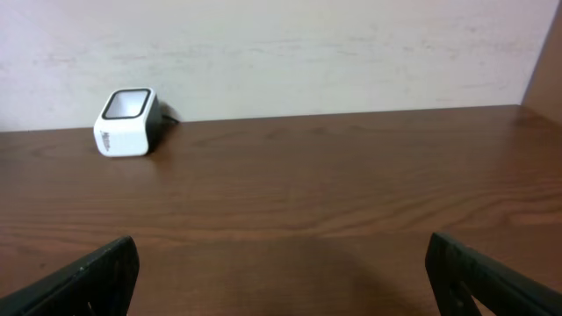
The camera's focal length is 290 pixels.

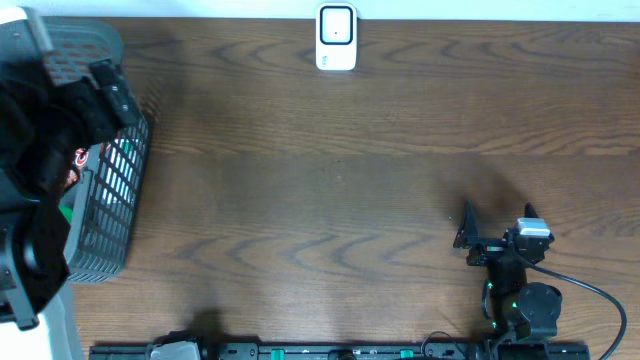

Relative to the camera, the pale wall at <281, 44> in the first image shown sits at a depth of 51.4 centimetres.
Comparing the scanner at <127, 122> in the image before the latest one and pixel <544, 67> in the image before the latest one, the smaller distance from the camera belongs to the scanner at <127, 122> in the image before the latest one.
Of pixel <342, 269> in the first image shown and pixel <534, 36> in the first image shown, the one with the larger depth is pixel <534, 36> in the first image shown.
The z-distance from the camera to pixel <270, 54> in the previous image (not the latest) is 52.3 centimetres.
